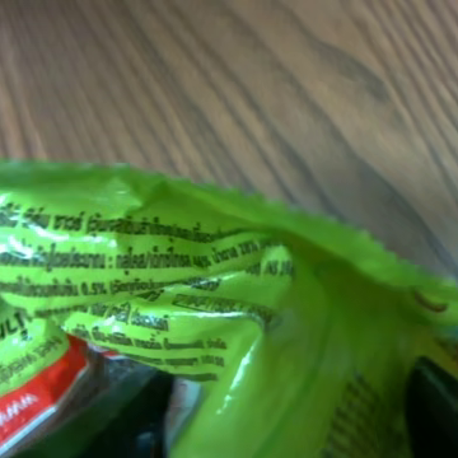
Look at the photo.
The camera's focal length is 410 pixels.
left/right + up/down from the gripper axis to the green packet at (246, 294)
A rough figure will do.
left: 7 mm, then up: 32 mm

